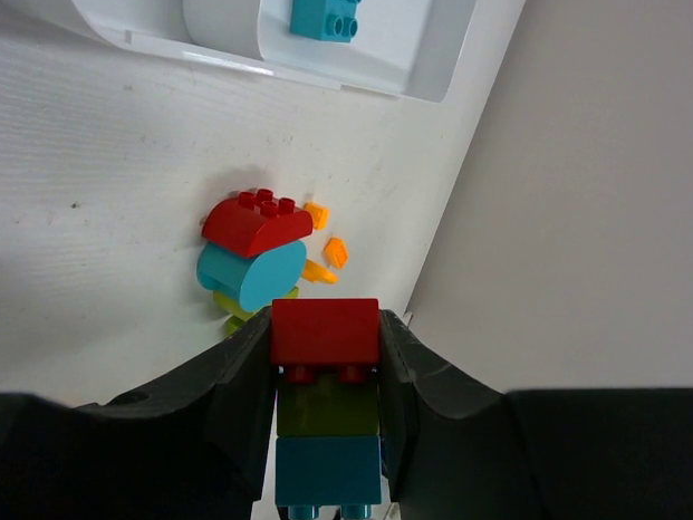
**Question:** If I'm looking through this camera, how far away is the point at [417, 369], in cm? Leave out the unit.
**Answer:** 8.9

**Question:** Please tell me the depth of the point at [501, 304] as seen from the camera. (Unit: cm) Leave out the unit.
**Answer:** 75.5

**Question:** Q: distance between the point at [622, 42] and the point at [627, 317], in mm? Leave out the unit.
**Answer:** 413

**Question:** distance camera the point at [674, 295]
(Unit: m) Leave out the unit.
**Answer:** 0.642

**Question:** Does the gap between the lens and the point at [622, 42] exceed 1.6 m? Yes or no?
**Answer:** no

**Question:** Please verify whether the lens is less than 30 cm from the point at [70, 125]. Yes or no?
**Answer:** yes

